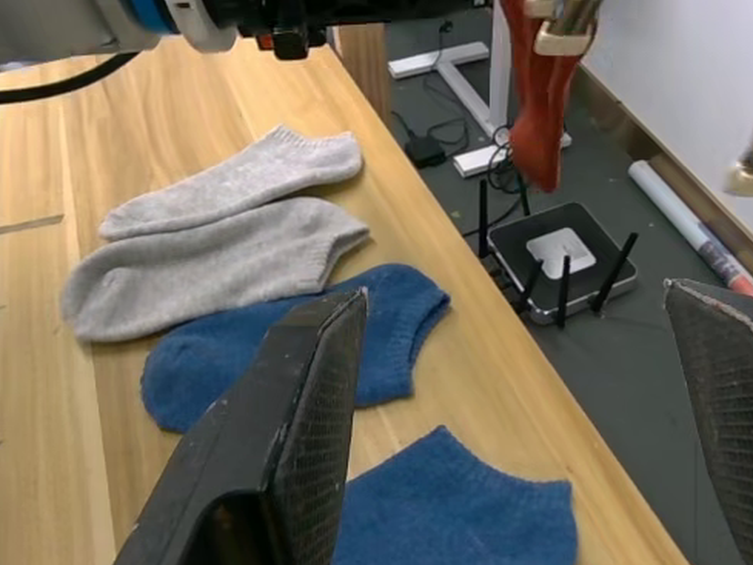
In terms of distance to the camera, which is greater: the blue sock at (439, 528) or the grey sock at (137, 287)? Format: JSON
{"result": "grey sock"}

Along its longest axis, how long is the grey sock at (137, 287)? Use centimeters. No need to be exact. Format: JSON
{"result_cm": 19}

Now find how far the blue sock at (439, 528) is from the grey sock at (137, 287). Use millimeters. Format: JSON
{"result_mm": 246}

